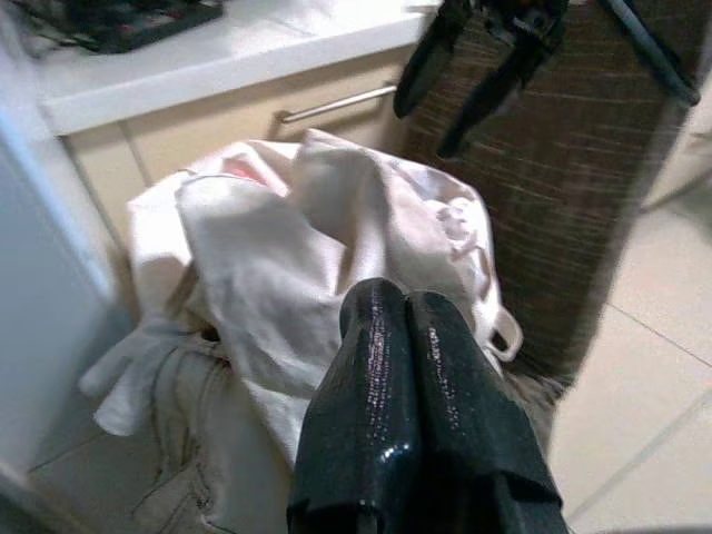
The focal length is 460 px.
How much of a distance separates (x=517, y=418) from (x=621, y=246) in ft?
1.574

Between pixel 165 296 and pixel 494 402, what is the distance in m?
0.305

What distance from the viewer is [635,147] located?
42.3cm

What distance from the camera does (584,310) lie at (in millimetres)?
512

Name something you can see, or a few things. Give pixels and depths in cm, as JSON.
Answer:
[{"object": "white clothes", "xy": [278, 256], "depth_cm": 26.7}]

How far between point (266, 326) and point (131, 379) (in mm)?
119

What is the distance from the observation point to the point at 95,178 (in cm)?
48.5

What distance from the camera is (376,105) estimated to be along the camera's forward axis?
2.232 ft

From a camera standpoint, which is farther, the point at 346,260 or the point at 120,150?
the point at 120,150

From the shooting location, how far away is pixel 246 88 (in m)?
0.535

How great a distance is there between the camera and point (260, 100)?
55.4cm

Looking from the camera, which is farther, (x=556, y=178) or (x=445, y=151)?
(x=556, y=178)

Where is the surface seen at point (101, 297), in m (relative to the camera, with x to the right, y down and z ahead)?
(-0.199, 0.021, 0.345)

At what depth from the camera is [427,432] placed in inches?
2.41

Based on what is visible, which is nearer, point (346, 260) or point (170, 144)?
point (346, 260)

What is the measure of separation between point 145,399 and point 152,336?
0.141 ft

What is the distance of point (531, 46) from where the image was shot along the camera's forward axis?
240 millimetres

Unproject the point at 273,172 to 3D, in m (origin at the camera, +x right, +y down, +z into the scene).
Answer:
(-0.100, -0.111, 0.518)
